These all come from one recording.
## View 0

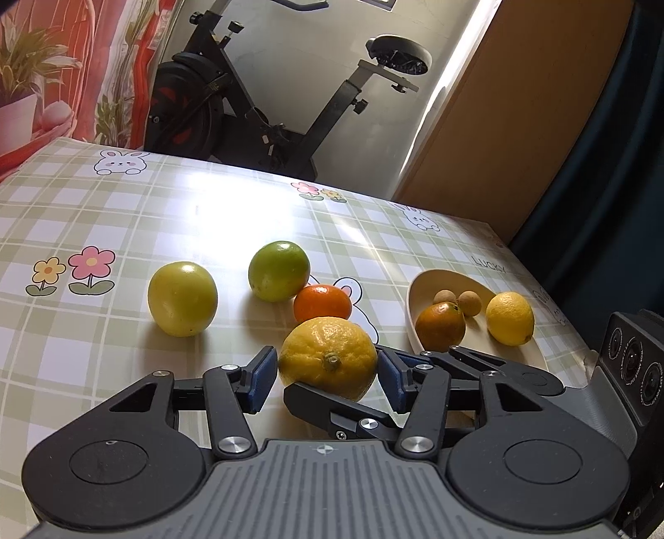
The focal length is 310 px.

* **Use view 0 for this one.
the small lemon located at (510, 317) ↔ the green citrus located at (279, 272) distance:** 243 mm.
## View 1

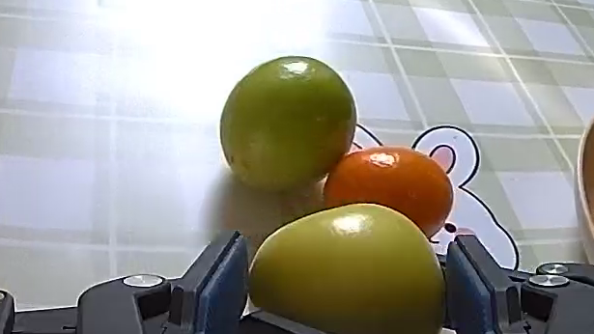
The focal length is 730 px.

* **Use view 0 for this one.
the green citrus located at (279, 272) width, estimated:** 46 mm.
